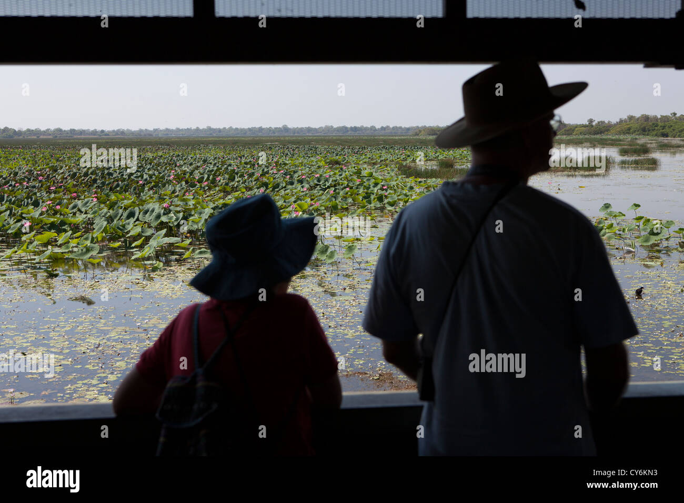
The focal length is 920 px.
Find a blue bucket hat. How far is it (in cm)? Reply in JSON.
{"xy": [253, 248], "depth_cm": 222.0}
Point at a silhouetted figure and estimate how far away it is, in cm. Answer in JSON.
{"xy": [503, 288], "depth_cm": 198.8}
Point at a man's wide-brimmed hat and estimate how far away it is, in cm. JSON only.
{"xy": [505, 102], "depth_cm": 212.0}
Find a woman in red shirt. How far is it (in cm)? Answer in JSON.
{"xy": [259, 332], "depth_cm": 208.7}
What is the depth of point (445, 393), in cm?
206.4
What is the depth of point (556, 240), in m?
1.966
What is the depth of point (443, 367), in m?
2.058
